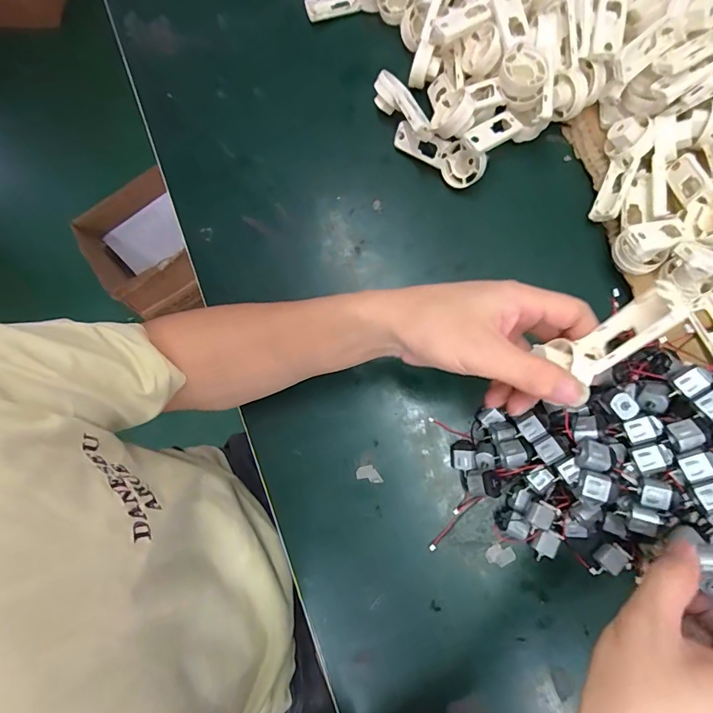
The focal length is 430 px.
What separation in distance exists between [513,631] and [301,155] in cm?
47.3

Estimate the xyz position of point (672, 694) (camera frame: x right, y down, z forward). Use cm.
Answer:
(15.3, 16.3, 21.0)

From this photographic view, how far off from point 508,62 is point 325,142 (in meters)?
0.181

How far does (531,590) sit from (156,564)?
0.278 meters

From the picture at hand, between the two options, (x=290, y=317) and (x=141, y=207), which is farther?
(x=141, y=207)

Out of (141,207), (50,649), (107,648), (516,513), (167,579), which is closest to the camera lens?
(50,649)

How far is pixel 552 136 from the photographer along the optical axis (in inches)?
16.63

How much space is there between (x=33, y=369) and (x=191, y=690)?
22.7 cm

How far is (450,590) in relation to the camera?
13.81 inches

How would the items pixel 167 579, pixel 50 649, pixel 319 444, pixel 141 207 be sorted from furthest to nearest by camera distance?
1. pixel 141 207
2. pixel 319 444
3. pixel 167 579
4. pixel 50 649

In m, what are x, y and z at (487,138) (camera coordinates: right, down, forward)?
(0.117, -0.195, 0.387)

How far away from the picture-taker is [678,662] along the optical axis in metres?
0.215

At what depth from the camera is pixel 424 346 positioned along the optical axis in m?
0.259

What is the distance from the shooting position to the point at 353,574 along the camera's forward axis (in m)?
0.359

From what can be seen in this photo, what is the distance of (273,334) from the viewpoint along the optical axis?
315 mm

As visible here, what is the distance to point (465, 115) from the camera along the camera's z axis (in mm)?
368

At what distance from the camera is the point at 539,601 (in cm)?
34.1

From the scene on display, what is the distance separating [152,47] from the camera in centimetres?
50.0

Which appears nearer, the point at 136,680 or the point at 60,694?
the point at 60,694

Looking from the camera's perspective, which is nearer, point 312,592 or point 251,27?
point 312,592

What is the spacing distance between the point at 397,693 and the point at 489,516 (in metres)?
0.154

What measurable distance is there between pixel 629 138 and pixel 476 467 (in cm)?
30.7

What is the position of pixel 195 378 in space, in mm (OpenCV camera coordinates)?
(-126, 17, 338)
